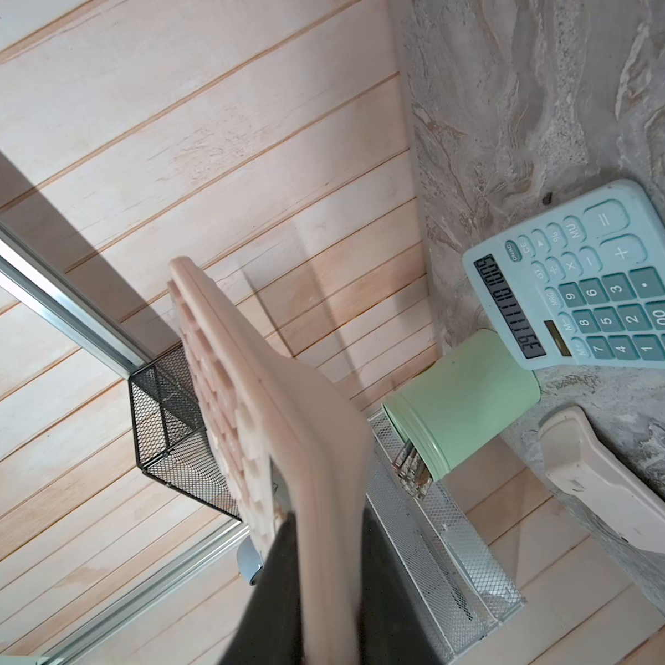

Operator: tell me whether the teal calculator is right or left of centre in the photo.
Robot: right
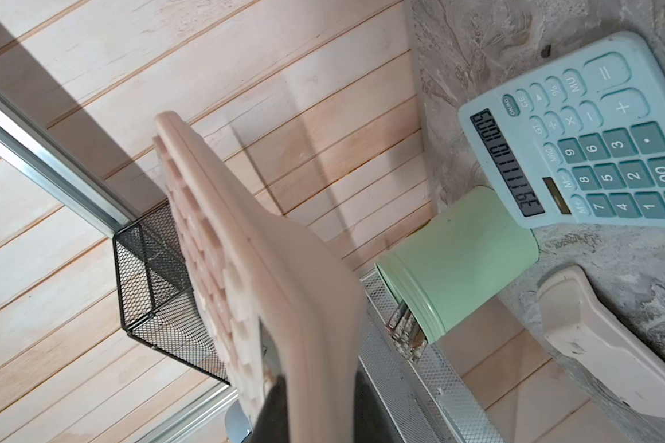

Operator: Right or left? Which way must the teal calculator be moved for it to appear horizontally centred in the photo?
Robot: left
